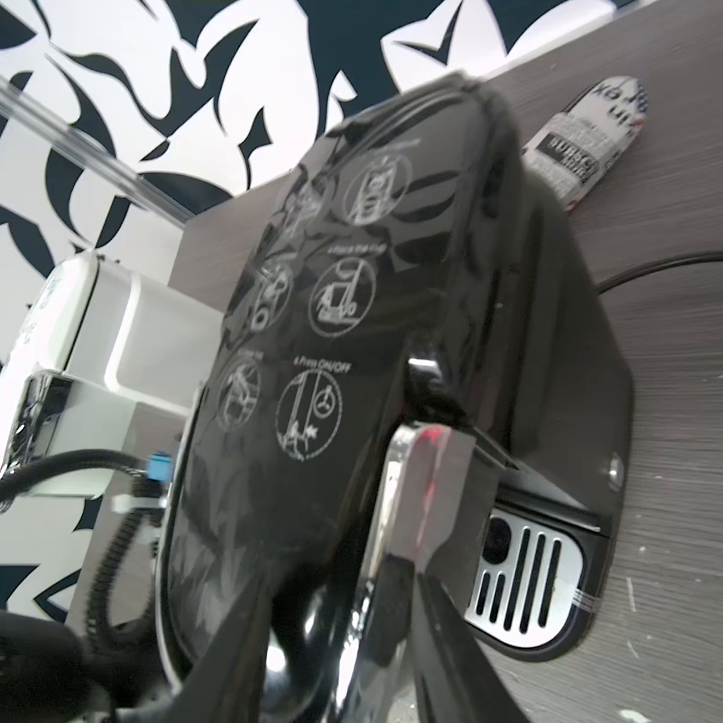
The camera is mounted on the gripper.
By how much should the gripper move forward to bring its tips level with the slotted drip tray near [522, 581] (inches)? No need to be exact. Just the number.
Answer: 4
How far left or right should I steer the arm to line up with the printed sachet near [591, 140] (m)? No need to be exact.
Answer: 0.17 to the right
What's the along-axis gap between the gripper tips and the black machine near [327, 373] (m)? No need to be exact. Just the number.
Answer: 0.04
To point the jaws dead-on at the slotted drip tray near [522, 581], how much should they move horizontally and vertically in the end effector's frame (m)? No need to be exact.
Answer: 0.10 to the right and 0.14 down
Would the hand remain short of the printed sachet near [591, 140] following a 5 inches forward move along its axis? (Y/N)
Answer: Y
